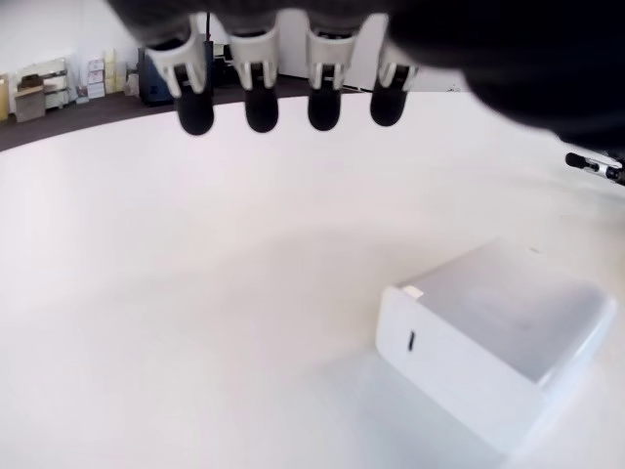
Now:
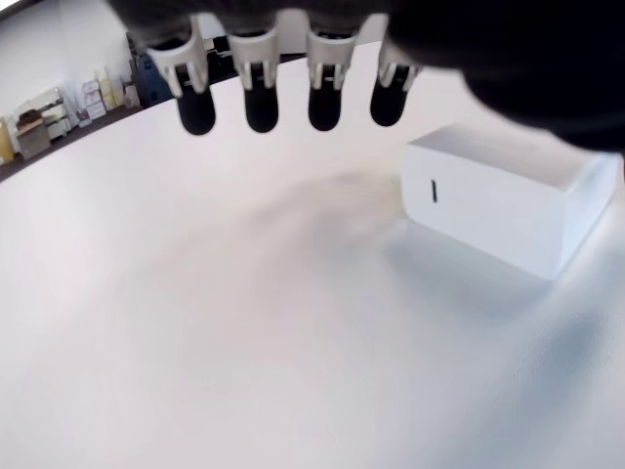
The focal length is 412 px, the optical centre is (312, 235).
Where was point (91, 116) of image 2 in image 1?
[89, 95]
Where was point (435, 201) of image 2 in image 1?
[409, 350]
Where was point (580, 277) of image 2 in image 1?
[536, 451]
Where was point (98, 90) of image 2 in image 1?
[102, 70]
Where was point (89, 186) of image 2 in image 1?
[61, 201]
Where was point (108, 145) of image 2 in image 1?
[91, 152]
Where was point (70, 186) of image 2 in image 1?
[44, 193]
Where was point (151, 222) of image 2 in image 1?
[113, 276]
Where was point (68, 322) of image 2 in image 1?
[17, 377]
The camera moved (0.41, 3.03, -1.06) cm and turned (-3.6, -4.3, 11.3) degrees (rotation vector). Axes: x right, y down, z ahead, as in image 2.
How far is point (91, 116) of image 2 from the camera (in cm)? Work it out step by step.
In image 1: (89, 95)
Lens distortion: too large to triangulate
Depth: about 522.2 cm
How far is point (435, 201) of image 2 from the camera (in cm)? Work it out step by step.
In image 1: (409, 350)
Lens distortion: too large to triangulate
Depth: about 12.4 cm
